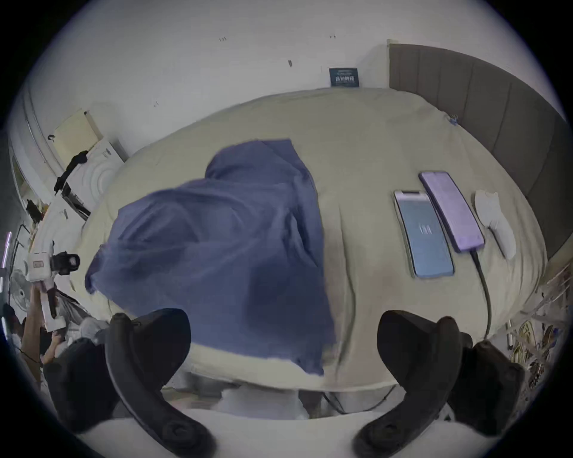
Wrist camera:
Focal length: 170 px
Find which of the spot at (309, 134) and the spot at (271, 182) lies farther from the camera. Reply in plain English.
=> That would be the spot at (309, 134).
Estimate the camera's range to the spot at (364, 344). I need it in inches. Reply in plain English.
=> 5.7 inches, roughly.
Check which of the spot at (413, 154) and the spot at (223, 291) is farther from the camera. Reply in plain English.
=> The more distant is the spot at (413, 154).
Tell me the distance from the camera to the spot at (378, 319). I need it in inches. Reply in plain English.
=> About 6.1 inches.
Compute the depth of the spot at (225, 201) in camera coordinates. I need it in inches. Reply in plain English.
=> Depth: 10.7 inches.
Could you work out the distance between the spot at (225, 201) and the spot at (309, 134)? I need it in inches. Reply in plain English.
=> It comes to 10.4 inches.
